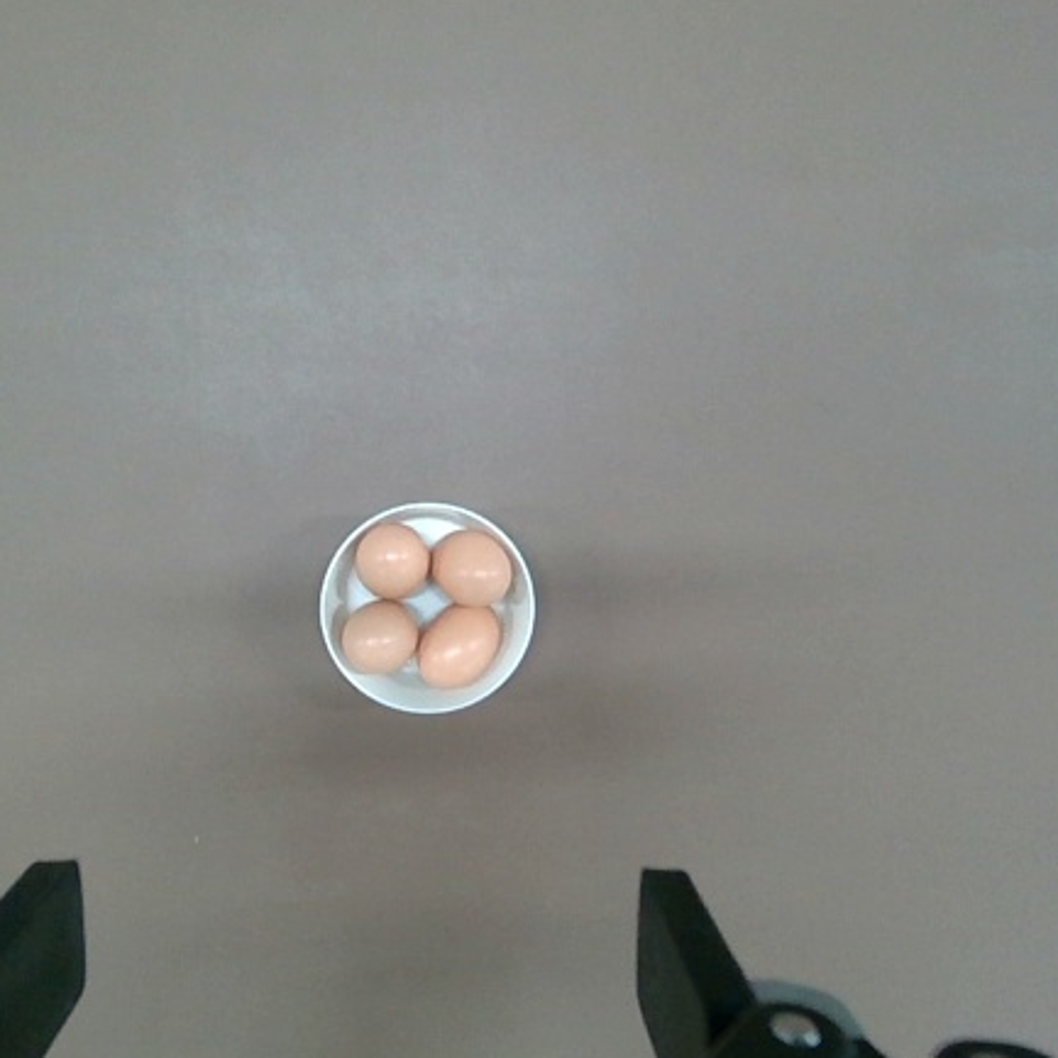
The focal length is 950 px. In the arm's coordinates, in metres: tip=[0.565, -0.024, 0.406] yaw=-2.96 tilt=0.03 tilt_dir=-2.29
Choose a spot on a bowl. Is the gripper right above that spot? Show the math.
Bowl: pixel (428, 607)
Going straight down, the gripper lands at: (391, 587)
Gap right in the picture ≈ 0.021 m
Gap up in the picture ≈ -0.015 m
Picture right, in the arm's axes = (cos(yaw), sin(yaw)) = (cos(-2.96), sin(-2.96)) = (-0.984, -0.181)
Picture up, in the arm's axes = (-sin(yaw), cos(yaw)) = (0.181, -0.984)
Move = gap right × picture right + gap up × picture up = 0.021 × (-0.984, -0.181) + (-0.015) × (0.181, -0.984) = (-0.023, 0.011) m
New position = tip + move = (0.565, -0.024) + (-0.023, 0.011) = (0.542, -0.013) m
Length of the move = √((-0.023)² + 0.011²) = 0.025 m
Lined up (within 0.02 m)? 0.025 ≥ 0.02, so no
